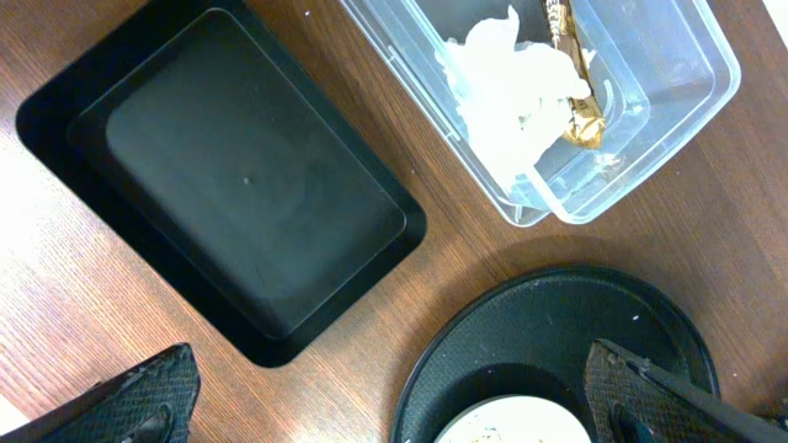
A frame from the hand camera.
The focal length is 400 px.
[request] How far ahead of the fingertips, in the direction they point, is the black tray @ (x=185, y=127), in cm?
[reply] 26.4
[request] Does the foil wrapper appear on the left or right relative to the tool tip?
[reply] right
[request] Is the black tray @ (x=185, y=127) positioned to the left or right of the gripper in this frame?
[reply] left
